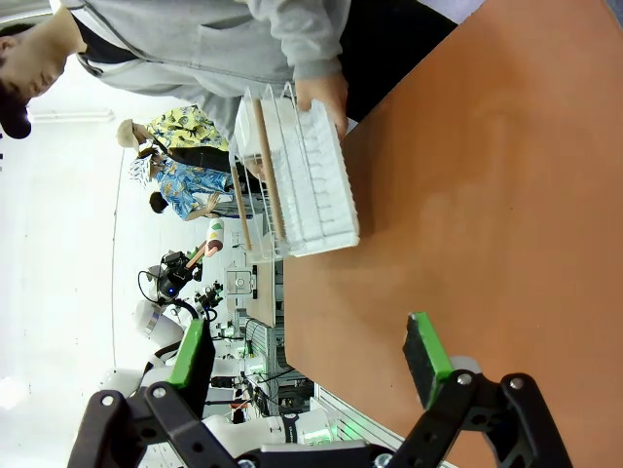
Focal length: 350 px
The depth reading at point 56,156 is 383 cm.
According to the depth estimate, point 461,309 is 42 cm from the camera.
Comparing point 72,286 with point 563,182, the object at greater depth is point 72,286.
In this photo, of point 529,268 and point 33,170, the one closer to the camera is point 529,268.
